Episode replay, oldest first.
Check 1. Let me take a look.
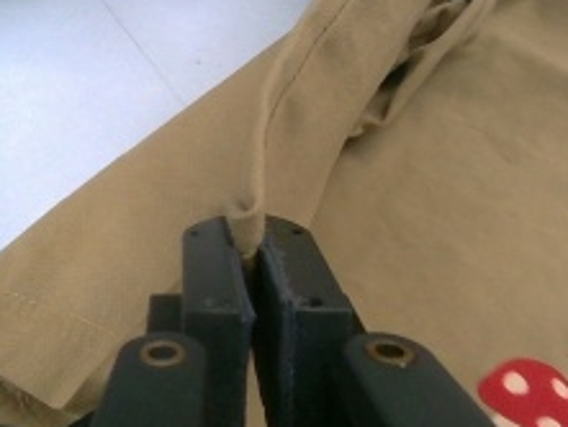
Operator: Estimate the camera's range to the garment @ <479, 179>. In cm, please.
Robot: Maybe 19.2 centimeters.
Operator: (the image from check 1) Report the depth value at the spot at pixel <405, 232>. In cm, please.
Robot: 18.1 centimeters, roughly.
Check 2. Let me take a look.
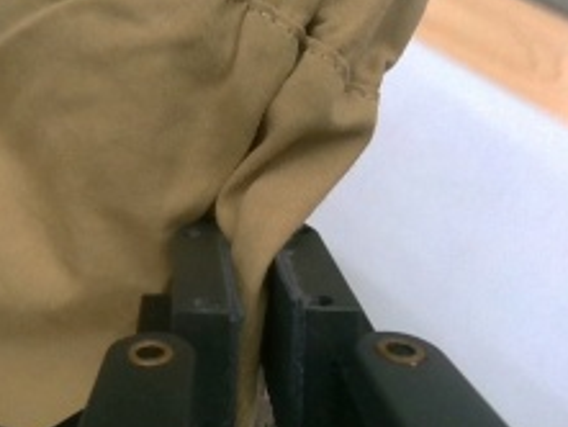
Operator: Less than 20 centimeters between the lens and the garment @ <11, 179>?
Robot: yes
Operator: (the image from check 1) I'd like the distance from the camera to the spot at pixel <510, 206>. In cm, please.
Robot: It's about 18.6 centimeters away.
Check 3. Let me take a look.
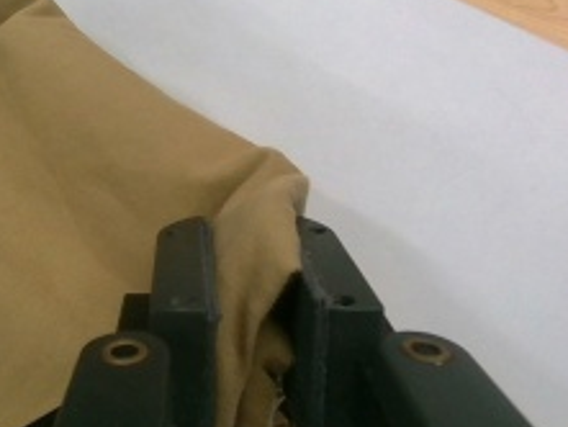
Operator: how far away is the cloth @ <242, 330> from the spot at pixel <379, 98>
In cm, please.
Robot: 14.4 centimeters
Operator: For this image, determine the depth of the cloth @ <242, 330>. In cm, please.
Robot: About 9.0 centimeters.
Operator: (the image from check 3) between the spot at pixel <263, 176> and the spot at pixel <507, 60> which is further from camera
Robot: The spot at pixel <507, 60> sits farther back.
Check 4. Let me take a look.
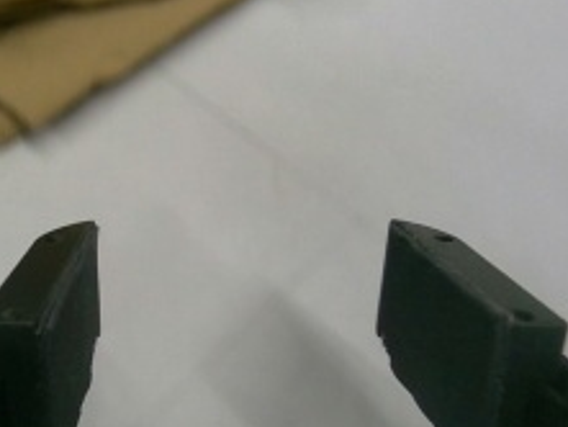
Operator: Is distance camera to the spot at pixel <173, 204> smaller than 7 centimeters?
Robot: no
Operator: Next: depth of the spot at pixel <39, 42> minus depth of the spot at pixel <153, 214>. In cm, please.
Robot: by 2.8 centimeters
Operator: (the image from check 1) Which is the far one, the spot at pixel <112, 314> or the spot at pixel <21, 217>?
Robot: The spot at pixel <21, 217>, by depth.
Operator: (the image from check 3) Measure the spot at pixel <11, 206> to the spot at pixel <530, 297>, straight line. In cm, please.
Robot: Roughly 14.9 centimeters in a straight line.
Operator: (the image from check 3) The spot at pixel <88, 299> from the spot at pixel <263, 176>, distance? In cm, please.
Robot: Roughly 4.9 centimeters.
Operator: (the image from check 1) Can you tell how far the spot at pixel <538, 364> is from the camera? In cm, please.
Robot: It's 15.9 centimeters away.
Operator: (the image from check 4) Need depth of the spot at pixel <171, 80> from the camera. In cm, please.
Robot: The depth is 16.9 centimeters.
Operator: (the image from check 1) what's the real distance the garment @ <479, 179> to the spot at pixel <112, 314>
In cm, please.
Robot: roughly 12.4 centimeters
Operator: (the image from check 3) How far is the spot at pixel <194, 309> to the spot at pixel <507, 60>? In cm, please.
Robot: Around 19.6 centimeters, point to point.
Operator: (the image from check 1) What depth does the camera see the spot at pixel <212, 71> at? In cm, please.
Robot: Its depth is about 22.4 centimeters.
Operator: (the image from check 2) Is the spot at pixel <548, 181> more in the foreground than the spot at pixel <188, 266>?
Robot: no
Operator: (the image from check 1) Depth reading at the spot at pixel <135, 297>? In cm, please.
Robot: The spot at pixel <135, 297> sits about 15.9 centimeters away.
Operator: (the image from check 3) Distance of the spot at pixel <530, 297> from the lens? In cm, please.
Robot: Approximately 17.5 centimeters.
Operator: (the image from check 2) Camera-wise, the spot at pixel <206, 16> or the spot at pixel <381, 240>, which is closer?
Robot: That would be the spot at pixel <206, 16>.
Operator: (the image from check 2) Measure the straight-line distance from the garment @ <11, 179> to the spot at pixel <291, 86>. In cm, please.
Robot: About 5.8 centimeters, straight-line.
